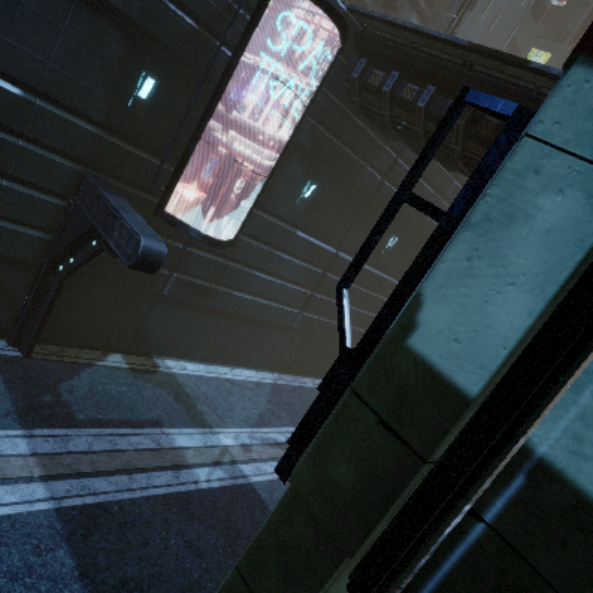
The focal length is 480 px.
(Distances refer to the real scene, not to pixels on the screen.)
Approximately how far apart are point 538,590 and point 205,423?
13017 mm

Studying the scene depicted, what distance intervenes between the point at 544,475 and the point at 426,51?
12701 millimetres

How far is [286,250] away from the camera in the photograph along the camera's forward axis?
17.3 m

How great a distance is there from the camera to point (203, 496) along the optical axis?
453 inches

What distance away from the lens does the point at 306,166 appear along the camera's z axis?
1615 centimetres

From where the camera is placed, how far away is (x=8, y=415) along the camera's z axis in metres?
10.9

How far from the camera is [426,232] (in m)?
21.5

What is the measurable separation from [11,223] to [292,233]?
807 cm

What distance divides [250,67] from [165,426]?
977 cm

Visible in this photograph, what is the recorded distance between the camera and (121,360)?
15.3 metres

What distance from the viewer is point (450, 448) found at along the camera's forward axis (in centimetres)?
273

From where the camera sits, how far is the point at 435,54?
40.9ft

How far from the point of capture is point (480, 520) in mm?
2569

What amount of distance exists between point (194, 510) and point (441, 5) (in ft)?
124

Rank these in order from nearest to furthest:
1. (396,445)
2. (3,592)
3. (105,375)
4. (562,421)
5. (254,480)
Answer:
(562,421), (396,445), (3,592), (254,480), (105,375)

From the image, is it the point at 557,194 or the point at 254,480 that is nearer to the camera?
the point at 557,194

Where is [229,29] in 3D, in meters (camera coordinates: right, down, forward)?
(-1.50, -6.28, 12.47)

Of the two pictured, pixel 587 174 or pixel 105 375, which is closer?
pixel 587 174

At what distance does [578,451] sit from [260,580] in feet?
8.51

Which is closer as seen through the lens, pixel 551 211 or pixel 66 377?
pixel 551 211

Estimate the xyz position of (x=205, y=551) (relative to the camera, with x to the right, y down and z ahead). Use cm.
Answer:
(-192, 550, 997)

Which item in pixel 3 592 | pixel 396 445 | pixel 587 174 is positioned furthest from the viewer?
pixel 3 592

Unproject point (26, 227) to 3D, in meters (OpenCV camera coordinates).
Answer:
(-6.25, -1.50, 12.31)
